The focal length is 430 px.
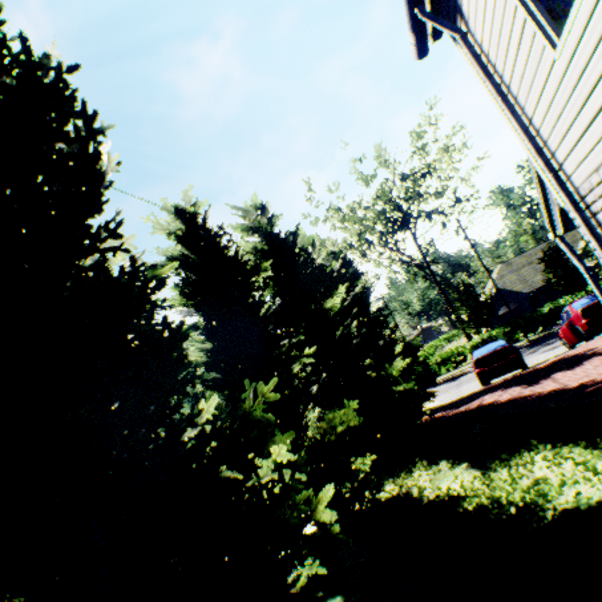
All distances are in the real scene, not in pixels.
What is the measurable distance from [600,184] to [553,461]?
16.6 feet

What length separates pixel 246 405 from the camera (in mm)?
4988

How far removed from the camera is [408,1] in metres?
5.75

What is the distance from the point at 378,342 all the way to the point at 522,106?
1595cm

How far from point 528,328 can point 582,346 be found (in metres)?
26.4

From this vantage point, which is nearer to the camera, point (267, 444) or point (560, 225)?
point (267, 444)

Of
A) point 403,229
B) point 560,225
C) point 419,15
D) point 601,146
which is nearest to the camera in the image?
point 601,146

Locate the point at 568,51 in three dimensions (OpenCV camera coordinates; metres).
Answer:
(2.29, -2.15, 3.78)

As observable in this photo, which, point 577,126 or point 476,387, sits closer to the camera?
point 577,126

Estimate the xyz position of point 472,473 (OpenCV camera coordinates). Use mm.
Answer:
(3495, 3552, 8872)

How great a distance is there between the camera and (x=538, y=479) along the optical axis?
7263 mm

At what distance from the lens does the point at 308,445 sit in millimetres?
10297

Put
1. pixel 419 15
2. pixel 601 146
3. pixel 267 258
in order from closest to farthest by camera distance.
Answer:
1. pixel 601 146
2. pixel 419 15
3. pixel 267 258

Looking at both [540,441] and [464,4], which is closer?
[464,4]

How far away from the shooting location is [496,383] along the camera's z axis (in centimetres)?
1681

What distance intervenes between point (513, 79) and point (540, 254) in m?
52.5

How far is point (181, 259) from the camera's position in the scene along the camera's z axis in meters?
10.6

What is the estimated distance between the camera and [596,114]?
3903 mm

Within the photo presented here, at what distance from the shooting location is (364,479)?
973 centimetres

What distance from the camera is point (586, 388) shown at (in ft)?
31.5

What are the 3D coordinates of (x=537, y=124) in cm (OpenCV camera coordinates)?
(278, -208, 515)

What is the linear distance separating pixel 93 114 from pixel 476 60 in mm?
4991

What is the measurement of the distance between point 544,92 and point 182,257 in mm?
8196
